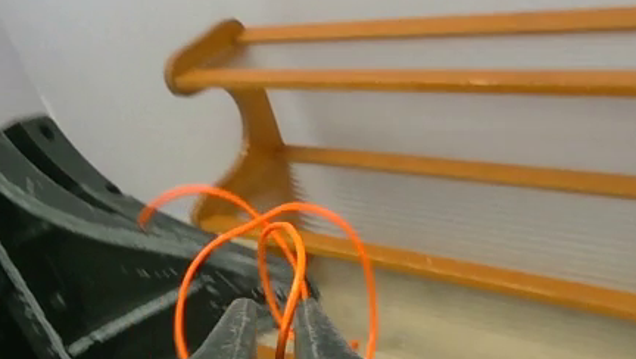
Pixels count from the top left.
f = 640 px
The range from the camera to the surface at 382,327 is 0.661 m.
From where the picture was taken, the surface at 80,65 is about 0.868 m away.
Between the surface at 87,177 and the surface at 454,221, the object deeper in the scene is the surface at 454,221.
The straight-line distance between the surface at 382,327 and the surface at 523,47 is 0.318 m.
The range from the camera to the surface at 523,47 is 0.479 m.
